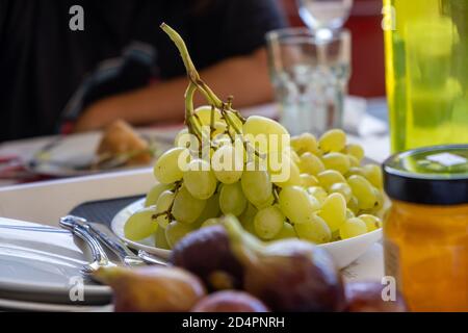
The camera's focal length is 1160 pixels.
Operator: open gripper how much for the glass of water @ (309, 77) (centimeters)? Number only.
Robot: 9.0
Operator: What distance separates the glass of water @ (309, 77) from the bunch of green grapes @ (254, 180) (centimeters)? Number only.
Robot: 67.3
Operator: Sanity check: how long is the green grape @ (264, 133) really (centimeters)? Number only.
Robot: 3.1
